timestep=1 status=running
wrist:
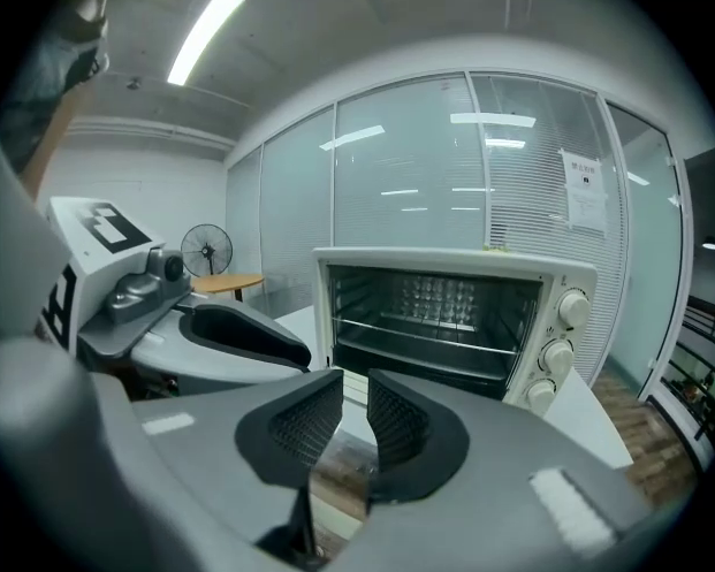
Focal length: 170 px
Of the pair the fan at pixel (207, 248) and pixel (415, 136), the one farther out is the fan at pixel (207, 248).
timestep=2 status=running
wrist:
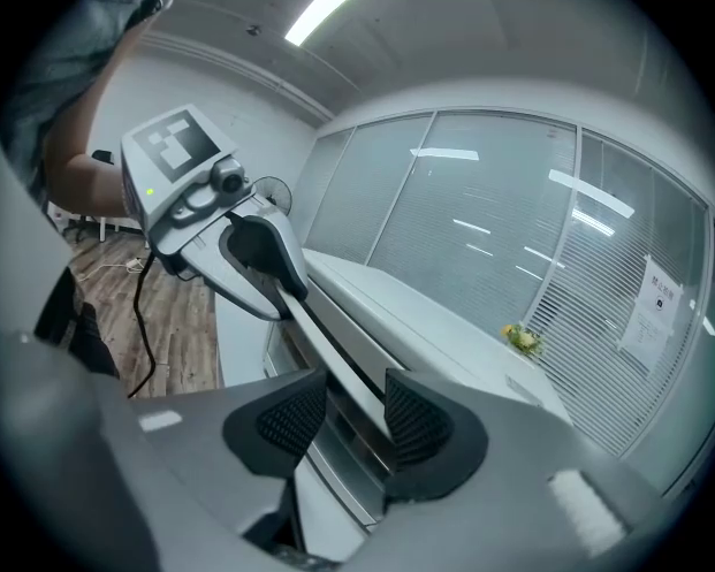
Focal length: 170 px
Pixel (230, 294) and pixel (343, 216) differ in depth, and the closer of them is pixel (230, 294).
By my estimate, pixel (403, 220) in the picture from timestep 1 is 1081 millimeters from the camera.
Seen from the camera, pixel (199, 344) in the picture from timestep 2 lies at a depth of 964 millimeters.
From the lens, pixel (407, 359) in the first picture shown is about 275 millimeters away.
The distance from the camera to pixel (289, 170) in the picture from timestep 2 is 2553 millimeters.
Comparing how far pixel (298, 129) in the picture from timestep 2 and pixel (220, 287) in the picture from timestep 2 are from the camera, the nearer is pixel (220, 287) in the picture from timestep 2.
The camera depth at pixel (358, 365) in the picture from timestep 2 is 132 millimeters.
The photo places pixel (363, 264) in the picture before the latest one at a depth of 260 millimeters.
